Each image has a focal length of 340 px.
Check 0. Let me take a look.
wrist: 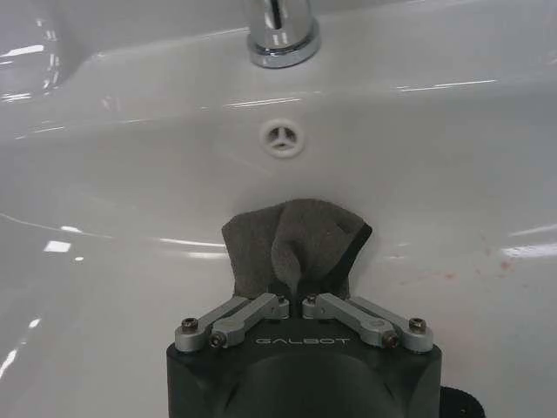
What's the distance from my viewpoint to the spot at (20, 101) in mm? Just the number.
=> 274
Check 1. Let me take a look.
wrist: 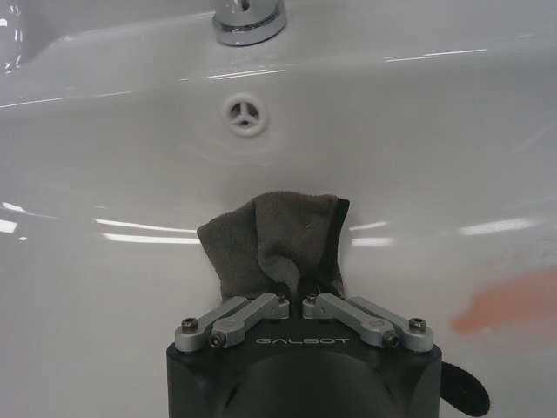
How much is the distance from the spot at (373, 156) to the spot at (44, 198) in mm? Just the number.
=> 257
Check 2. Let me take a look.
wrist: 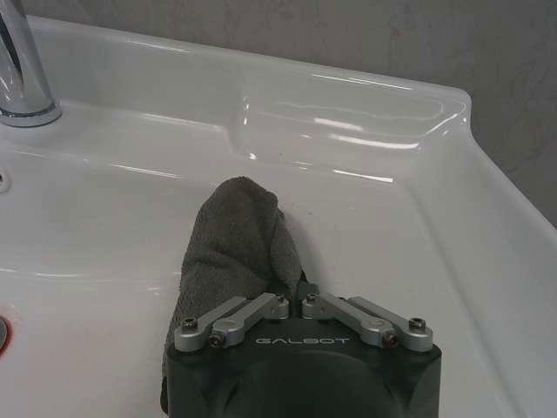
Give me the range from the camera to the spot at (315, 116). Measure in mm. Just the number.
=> 326
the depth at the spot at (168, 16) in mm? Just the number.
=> 315
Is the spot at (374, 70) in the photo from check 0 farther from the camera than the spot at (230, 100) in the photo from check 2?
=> nope
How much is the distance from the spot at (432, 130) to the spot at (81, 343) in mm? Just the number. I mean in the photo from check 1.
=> 283
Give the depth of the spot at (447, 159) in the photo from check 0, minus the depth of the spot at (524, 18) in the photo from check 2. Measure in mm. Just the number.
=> -103
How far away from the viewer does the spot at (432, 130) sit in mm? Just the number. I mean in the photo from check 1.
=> 201
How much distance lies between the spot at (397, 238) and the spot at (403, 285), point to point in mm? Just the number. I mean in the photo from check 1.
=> 33
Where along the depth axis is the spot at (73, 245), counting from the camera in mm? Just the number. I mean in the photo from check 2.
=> 294
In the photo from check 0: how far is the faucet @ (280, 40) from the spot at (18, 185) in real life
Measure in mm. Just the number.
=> 231
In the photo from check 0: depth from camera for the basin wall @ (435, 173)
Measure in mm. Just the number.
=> 211
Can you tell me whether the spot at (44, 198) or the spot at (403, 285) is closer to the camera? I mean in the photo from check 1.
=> spot at (403, 285)
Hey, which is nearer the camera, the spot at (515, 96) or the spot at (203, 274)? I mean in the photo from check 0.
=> spot at (515, 96)
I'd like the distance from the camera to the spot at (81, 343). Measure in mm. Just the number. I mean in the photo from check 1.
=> 251
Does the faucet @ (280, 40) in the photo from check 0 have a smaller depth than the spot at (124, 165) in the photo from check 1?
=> yep
